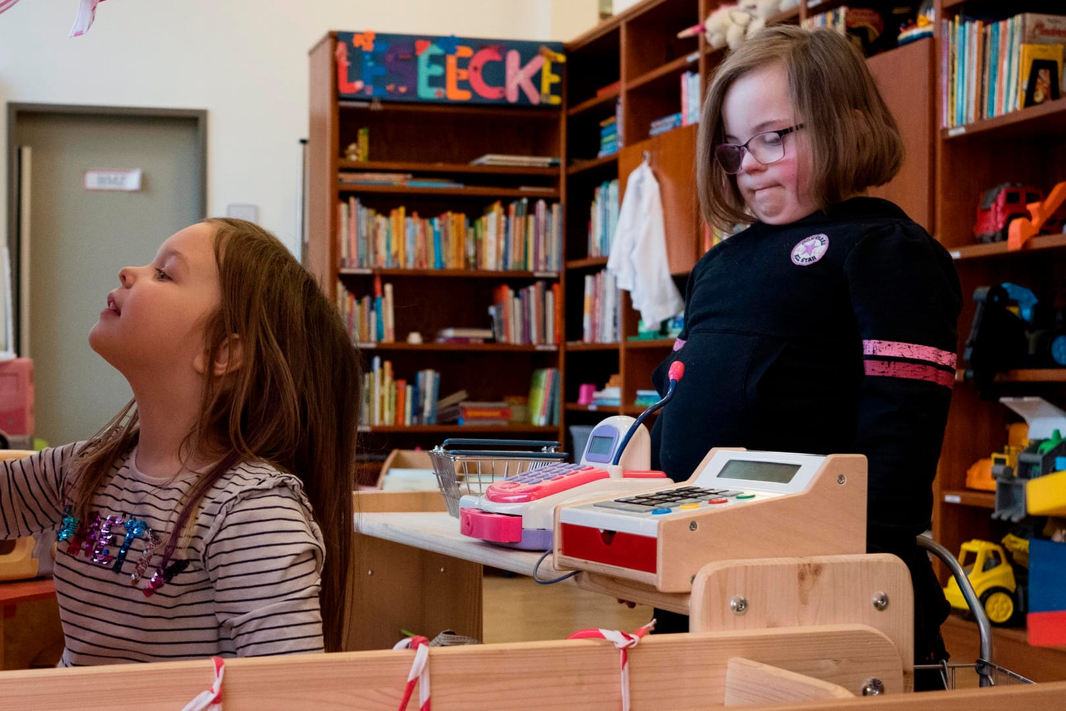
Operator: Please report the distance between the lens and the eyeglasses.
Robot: 1.87 metres
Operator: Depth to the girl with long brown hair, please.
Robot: 1.72 metres
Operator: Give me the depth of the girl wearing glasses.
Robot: 1.79 metres
